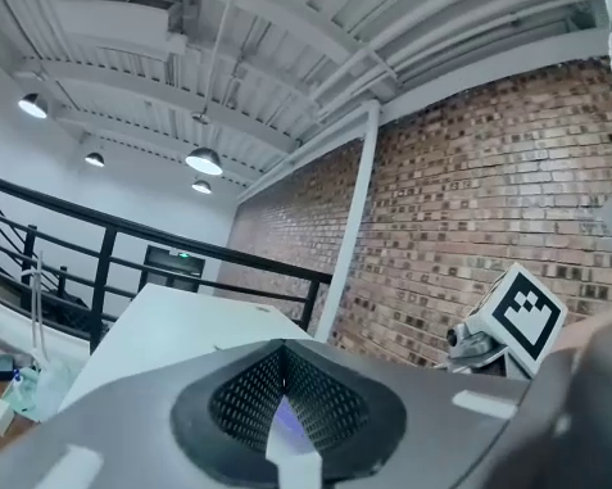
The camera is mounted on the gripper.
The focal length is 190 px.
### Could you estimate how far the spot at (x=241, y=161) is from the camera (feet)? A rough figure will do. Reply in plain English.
The estimated depth of the spot at (x=241, y=161) from the camera is 14ft.

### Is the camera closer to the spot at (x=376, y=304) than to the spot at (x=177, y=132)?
Yes.

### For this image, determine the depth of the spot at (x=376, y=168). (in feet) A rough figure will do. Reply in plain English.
Seen from the camera, the spot at (x=376, y=168) lies at a depth of 5ft.

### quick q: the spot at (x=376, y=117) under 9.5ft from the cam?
Yes.

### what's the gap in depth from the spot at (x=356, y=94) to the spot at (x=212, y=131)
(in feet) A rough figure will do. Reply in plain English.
Relative to the camera, the spot at (x=212, y=131) is deeper than the spot at (x=356, y=94) by 6ft.

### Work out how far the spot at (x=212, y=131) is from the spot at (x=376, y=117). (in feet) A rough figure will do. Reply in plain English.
The distance separating the spot at (x=212, y=131) and the spot at (x=376, y=117) is roughly 11ft.

